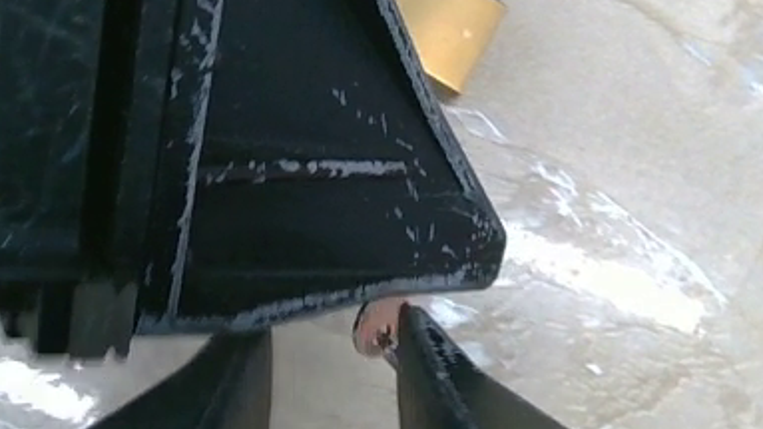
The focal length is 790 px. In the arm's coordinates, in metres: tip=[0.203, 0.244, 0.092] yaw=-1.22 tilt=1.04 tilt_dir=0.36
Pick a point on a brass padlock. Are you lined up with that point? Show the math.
Brass padlock: at (451, 16)
Spot straight below the gripper: (333, 324)
Error right in the image ~ 0.032 m
Error up in the image ~ 0.090 m
Image right, in the arm's axes = (cos(yaw), sin(yaw)) = (cos(-1.22), sin(-1.22)) = (0.344, -0.939)
Image up, in the arm's axes = (-sin(yaw), cos(yaw)) = (0.939, 0.344)
Move = error right * image right + error up * image up = 0.032 * (0.344, -0.939) + 0.090 * (0.939, 0.344) = (0.096, 0.001) m
Target = tip + move = (0.203, 0.244) + (0.096, 0.001) = (0.299, 0.245) m
Length of the move = sqrt(0.096**2 + 0.001**2) = 0.096 m
Lined up (within 0.02 m)? 0.096 >= 0.02, so no
